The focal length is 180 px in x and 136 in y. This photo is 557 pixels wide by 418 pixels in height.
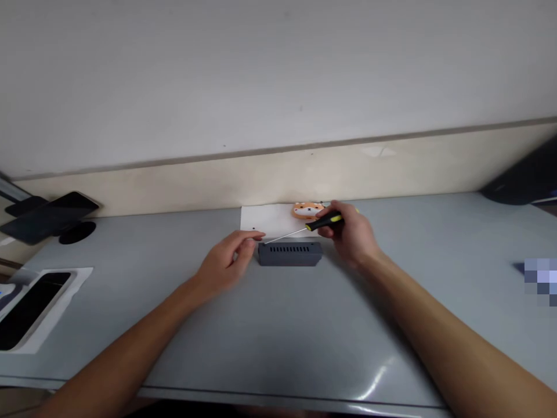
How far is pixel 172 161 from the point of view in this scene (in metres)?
0.331

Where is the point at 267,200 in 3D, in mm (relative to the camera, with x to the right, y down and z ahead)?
(-29, -28, 449)

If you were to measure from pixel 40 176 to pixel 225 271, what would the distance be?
1.570 ft

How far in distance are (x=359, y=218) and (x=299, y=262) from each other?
12.7 cm

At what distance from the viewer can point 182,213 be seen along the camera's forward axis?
43.2cm

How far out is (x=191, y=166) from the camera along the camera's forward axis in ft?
1.125

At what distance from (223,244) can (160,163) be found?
0.262m

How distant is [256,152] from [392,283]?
1.072ft

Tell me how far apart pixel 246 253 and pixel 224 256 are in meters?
0.034

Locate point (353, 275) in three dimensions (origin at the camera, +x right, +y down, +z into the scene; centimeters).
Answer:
(10.7, 13.3, 31.2)

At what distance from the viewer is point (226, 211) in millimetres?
442

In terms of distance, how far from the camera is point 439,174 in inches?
19.94

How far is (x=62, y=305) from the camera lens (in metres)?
0.253

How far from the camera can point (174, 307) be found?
23.2cm

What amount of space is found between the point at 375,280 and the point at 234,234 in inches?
8.09

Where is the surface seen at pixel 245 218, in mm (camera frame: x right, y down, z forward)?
(-80, 29, 420)

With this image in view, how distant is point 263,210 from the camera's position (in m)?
0.444

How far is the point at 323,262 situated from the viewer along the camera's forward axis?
348mm
